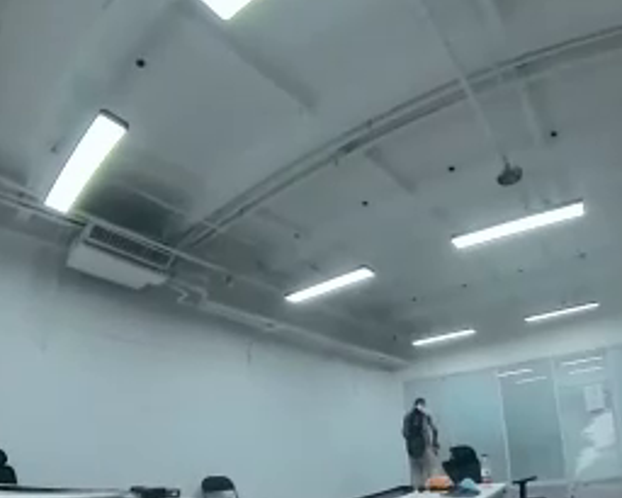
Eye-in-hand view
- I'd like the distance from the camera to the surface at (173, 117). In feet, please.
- roughly 10.0 ft
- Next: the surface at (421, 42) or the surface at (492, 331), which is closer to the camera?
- the surface at (421, 42)
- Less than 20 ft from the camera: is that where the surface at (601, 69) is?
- yes
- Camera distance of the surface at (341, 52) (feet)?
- roughly 8.1 ft
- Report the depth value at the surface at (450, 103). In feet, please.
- roughly 8.6 ft
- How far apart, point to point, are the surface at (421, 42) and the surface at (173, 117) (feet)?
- roughly 6.3 ft
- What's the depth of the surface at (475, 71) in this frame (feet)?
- roughly 7.8 ft
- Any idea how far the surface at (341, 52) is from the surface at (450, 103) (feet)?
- roughly 2.8 ft
